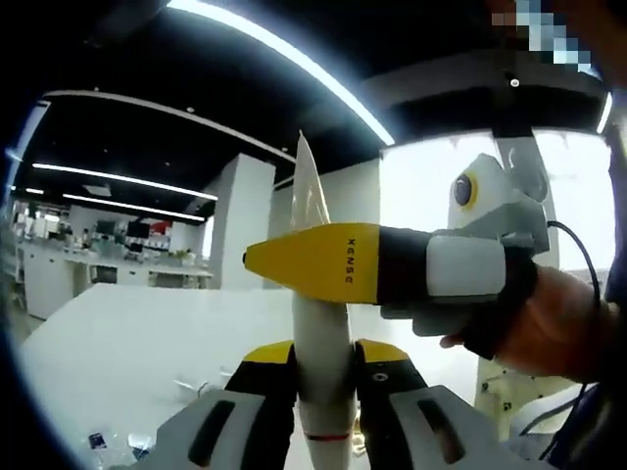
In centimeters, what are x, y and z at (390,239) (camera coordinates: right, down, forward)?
(2.1, -0.2, 6.2)

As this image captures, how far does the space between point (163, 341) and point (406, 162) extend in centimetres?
296.8

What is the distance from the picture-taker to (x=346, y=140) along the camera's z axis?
2.755 metres

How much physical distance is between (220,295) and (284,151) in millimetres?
2630

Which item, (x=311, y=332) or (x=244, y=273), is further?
(x=244, y=273)

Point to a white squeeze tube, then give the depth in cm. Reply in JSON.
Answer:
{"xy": [312, 323], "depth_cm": 9.3}

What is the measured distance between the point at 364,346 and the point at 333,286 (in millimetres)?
55

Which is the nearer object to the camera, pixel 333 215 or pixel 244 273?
pixel 244 273

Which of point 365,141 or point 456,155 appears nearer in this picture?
point 456,155

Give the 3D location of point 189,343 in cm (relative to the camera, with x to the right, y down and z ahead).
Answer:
(-25.4, 18.3, 30.4)

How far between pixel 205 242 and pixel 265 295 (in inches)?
186.20

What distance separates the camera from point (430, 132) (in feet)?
7.386

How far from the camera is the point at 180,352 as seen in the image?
254 millimetres

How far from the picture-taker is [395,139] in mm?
2359

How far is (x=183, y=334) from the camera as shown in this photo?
1.104 ft

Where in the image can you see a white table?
(126, 333)

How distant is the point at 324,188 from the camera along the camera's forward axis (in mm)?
3290

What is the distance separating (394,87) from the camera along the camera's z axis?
1681 mm

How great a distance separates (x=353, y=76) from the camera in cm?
158.9
